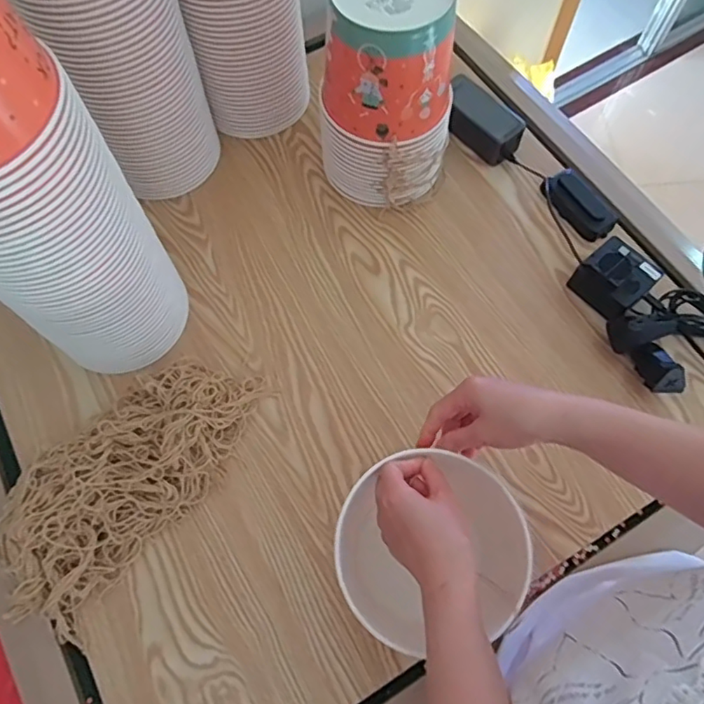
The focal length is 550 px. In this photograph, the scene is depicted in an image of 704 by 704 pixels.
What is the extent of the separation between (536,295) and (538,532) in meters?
0.287

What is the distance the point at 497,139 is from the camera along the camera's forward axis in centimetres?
74.6

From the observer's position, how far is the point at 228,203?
29.95 inches

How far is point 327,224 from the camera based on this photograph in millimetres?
748

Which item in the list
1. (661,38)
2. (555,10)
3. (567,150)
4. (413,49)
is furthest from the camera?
(661,38)

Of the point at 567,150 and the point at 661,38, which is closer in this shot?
the point at 567,150

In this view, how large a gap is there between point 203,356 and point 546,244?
46.8 centimetres

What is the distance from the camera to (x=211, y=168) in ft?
2.527

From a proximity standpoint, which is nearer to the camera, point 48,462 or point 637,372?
point 48,462

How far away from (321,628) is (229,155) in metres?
0.628

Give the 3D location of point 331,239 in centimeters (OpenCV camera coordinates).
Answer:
(-2.8, -14.9, 73.9)

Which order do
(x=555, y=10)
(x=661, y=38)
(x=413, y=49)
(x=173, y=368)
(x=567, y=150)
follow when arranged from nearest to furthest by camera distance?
1. (x=413, y=49)
2. (x=173, y=368)
3. (x=567, y=150)
4. (x=555, y=10)
5. (x=661, y=38)

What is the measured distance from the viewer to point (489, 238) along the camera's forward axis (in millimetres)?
742

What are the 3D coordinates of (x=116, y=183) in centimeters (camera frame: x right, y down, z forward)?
(-22.2, -15.9, 51.8)

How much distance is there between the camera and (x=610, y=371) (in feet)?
2.182

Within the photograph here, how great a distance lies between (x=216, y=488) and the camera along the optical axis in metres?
0.610

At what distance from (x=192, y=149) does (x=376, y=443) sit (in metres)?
0.448

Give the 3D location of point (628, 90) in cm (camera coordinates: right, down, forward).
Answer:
(90.9, -86.1, 183.5)

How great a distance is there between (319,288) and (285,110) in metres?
0.275

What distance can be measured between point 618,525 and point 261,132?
683mm

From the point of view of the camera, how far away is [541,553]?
23.24 inches

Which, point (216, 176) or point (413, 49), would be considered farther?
point (216, 176)

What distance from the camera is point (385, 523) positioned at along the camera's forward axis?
1.485 ft
